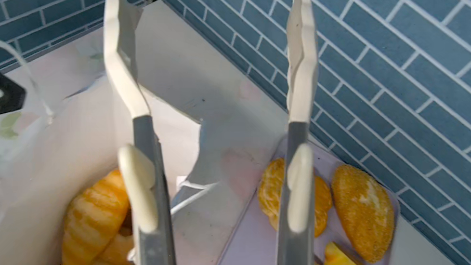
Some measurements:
Taking horizontal pixel position as a number rising toward the right, does the ridged croissant score lower than the oval loaf?
A. yes
B. no
A. yes
If the robot grabbed at the view's centre and missed the oval loaf, on which side of the oval loaf did that attempt land, left or right?
A. left
B. right
A. left
